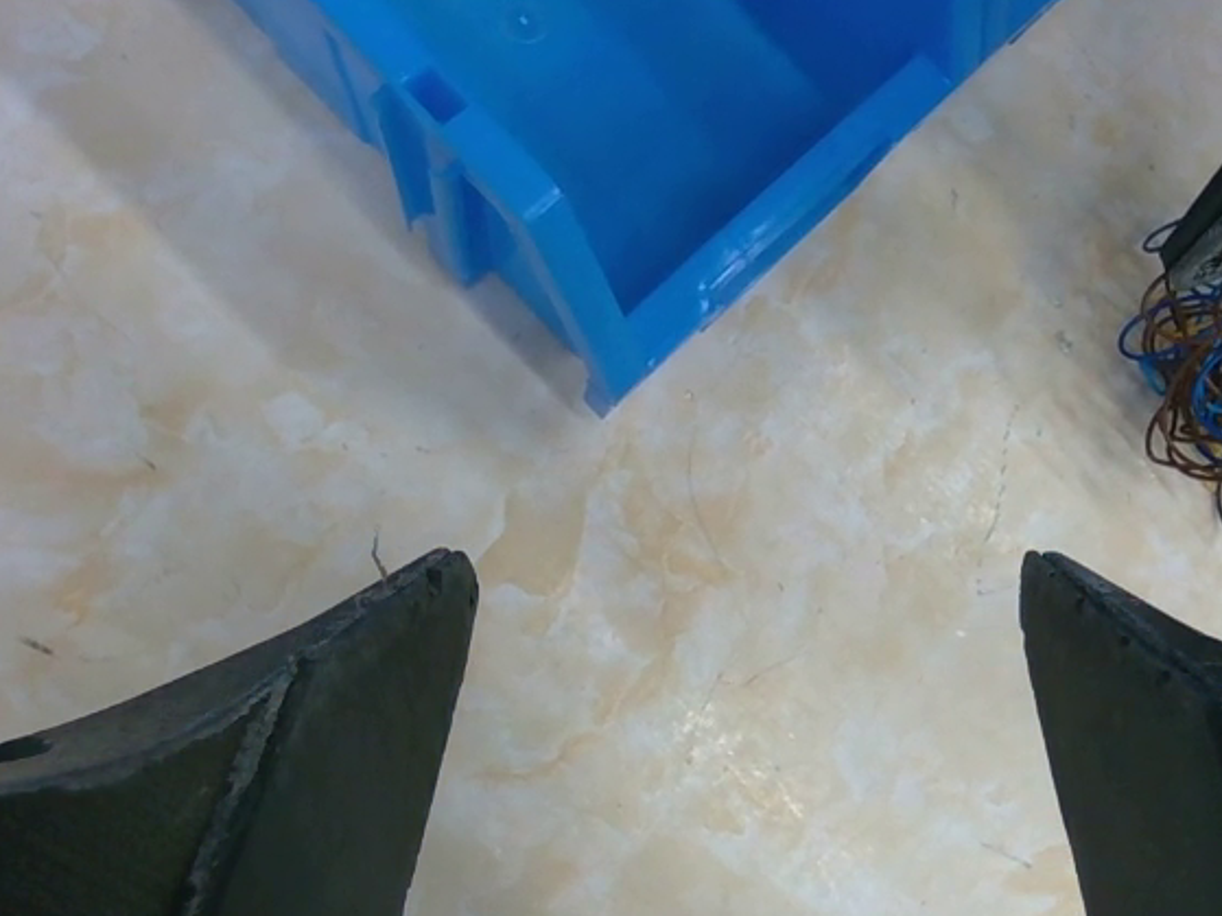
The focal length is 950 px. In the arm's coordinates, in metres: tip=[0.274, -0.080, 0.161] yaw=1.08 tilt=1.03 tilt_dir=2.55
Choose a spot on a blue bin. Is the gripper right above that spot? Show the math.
Blue bin: at (635, 95)
Spot straight below the gripper: (661, 589)
Error right in the picture ≈ -0.013 m
Error up in the picture ≈ 0.162 m
Picture right, in the arm's axes = (cos(yaw), sin(yaw)) = (cos(1.08), sin(1.08)) = (0.471, 0.882)
Picture up, in the arm's axes = (-sin(yaw), cos(yaw)) = (-0.882, 0.471)
Move = error right × picture right + error up × picture up = -0.013 × (0.471, 0.882) + 0.162 × (-0.882, 0.471) = (-0.149, 0.065) m
Goal = tip + move = (0.274, -0.080) + (-0.149, 0.065) = (0.125, -0.015) m
Distance to move = √((-0.149)² + 0.065²) = 0.163 m
Lined up (within 0.02 m)? 0.163 ≥ 0.02, so no
